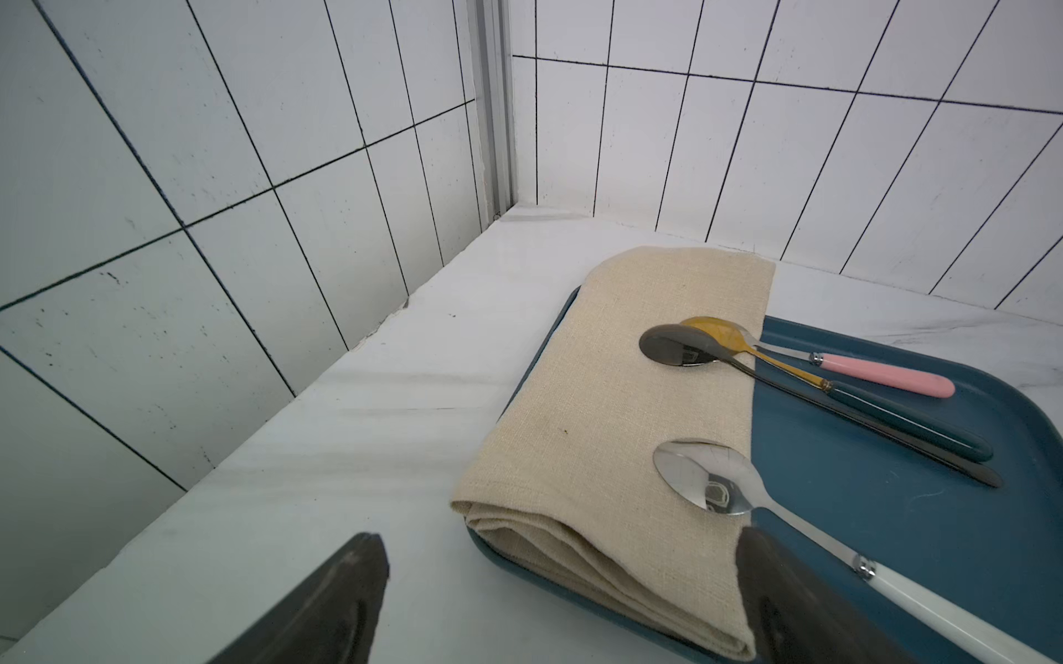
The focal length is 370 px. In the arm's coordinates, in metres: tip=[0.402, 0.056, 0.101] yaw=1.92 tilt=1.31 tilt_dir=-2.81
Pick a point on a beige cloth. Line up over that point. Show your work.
Beige cloth: pixel (562, 494)
Where the gripper would land: (536, 631)
Gap right in the picture ≈ 0.011 m
Gap up in the picture ≈ 0.045 m
Picture right, in the arm's axes = (cos(yaw), sin(yaw)) = (cos(1.92), sin(1.92)) = (-0.342, 0.940)
Picture up, in the arm's axes = (-sin(yaw), cos(yaw)) = (-0.940, -0.342)
Move = gap right × picture right + gap up × picture up = 0.011 × (-0.342, 0.940) + 0.045 × (-0.940, -0.342) = (-0.046, -0.005) m
New position = tip + move = (0.402, 0.056) + (-0.046, -0.005) = (0.356, 0.051) m
Distance to move = √((-0.046)² + (-0.005)²) = 0.046 m
Lined up before moving (within 0.02 m)? 0.046 ≥ 0.02, so no
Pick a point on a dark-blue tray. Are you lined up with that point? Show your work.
Dark-blue tray: pixel (969, 538)
Where the gripper would land: (536, 631)
Gap right in the picture ≈ 0.220 m
Gap up in the picture ≈ 0.036 m
Picture right, in the arm's axes = (cos(yaw), sin(yaw)) = (cos(1.92), sin(1.92)) = (-0.342, 0.940)
Picture up, in the arm's axes = (-sin(yaw), cos(yaw)) = (-0.940, -0.342)
Move = gap right × picture right + gap up × picture up = 0.220 × (-0.342, 0.940) + 0.036 × (-0.940, -0.342) = (-0.109, 0.194) m
New position = tip + move = (0.402, 0.056) + (-0.109, 0.194) = (0.293, 0.250) m
Distance to move = √((-0.109)² + 0.194²) = 0.223 m
Lined up (within 0.02 m)? 0.223 ≥ 0.02, so no
